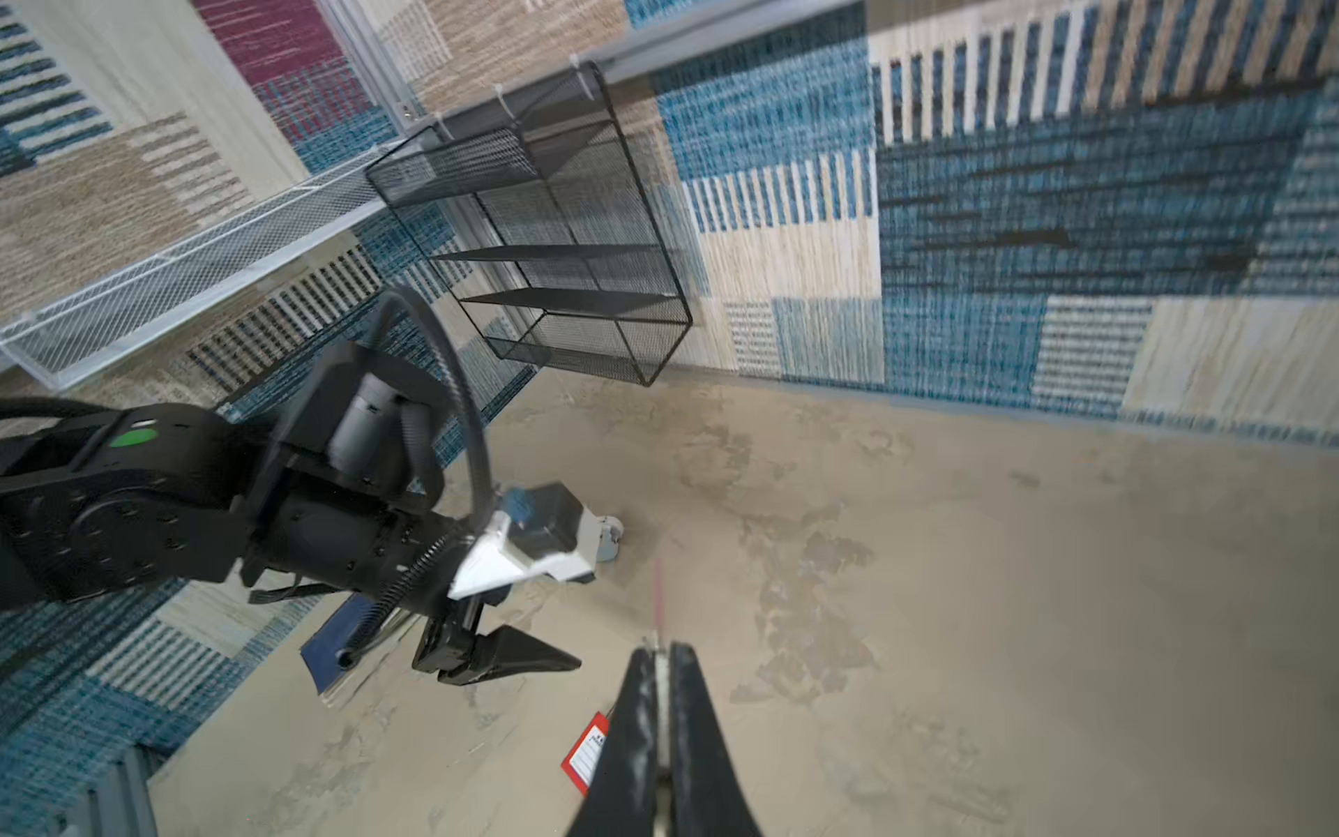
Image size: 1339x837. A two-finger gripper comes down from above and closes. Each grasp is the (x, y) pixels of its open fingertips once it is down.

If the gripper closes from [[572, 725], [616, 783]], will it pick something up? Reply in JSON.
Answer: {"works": true}

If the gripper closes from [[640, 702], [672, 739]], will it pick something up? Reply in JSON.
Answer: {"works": false, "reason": "misses"}

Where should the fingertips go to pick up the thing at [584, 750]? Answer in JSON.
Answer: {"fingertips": [[568, 734], [615, 773]]}

